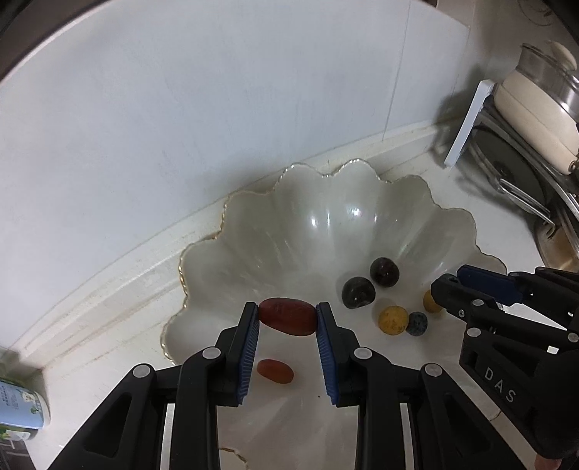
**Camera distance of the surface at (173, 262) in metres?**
0.21

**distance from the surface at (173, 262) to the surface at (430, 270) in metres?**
0.25

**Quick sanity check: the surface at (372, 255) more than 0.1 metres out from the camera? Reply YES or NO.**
YES

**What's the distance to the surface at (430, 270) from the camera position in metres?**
0.21

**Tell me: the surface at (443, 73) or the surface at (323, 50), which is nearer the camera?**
surface at (323, 50)

